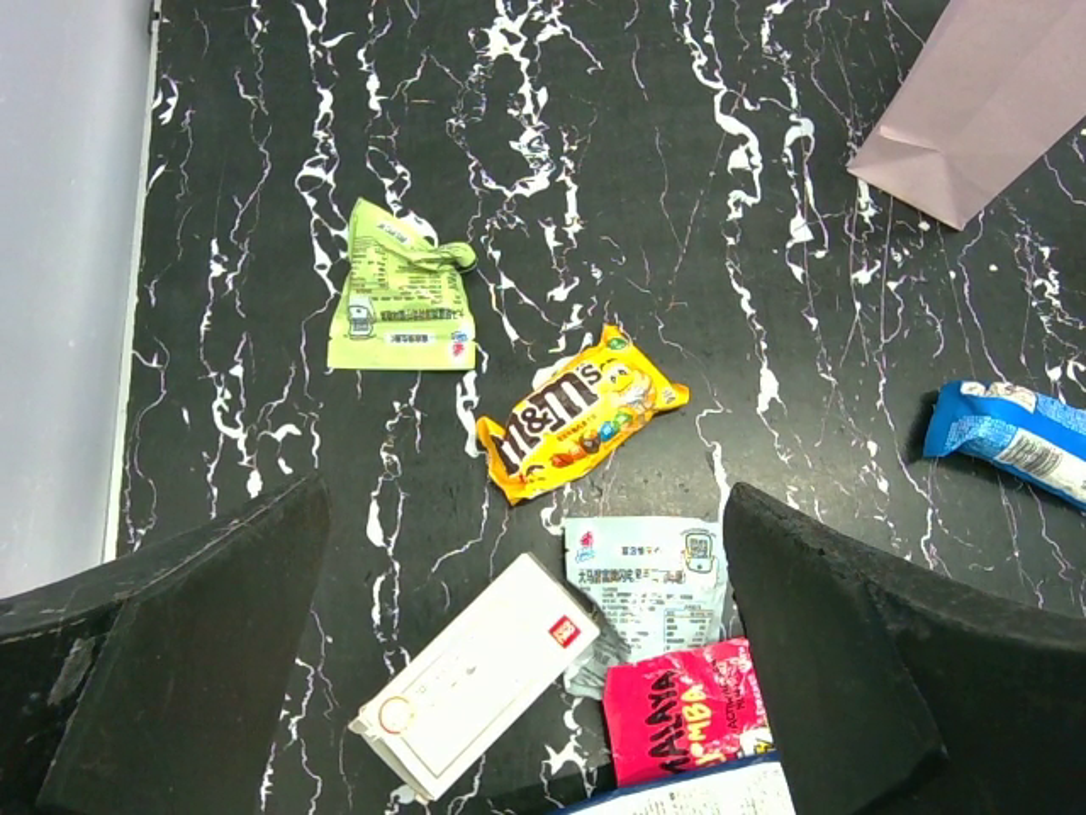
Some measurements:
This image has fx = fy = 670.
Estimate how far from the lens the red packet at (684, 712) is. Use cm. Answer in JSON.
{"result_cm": 33.0}
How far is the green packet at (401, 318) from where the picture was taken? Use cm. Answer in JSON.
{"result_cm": 39.5}
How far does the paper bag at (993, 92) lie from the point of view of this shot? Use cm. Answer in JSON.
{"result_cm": 33.8}
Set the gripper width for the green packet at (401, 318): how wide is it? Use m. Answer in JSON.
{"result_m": 0.069}
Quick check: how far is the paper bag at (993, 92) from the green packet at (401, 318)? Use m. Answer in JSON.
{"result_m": 0.337}
